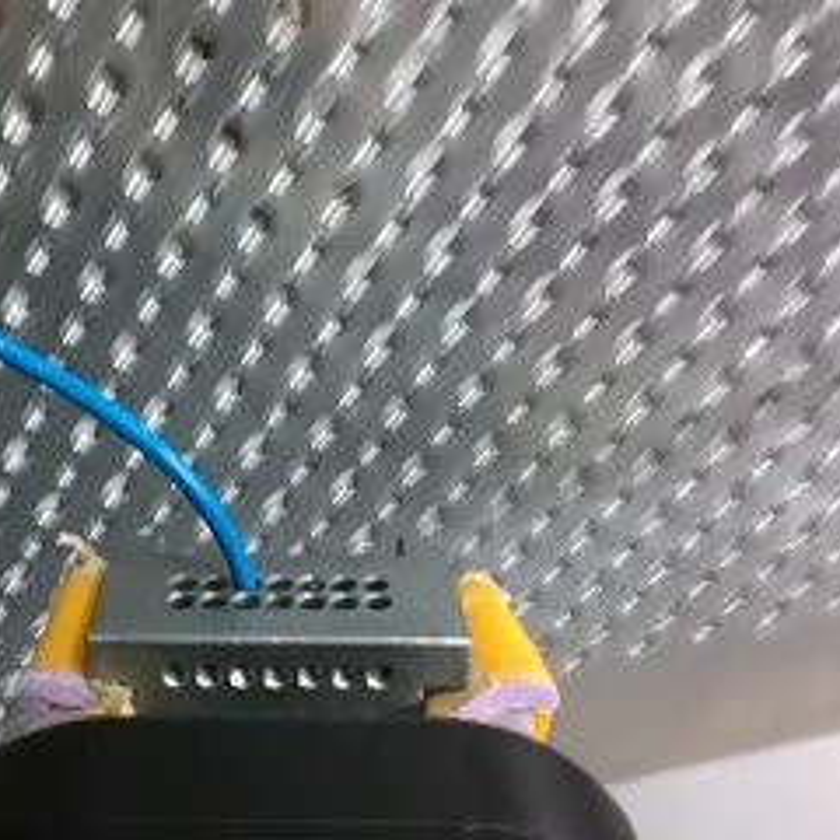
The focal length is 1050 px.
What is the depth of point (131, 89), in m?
0.23
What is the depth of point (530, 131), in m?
0.23
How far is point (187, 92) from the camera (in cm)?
22.7
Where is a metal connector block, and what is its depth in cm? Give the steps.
Location: (337, 642)
Edges: (93, 633), (467, 638)
Apparent size = √((467 − 93)² + (638 − 633)²) = 374 px
Real size ≈ 4.0 cm
Distance from the camera = focal length × real size ÷ apparent size = 1050 × 4.0 ÷ 374 = 11.2 cm
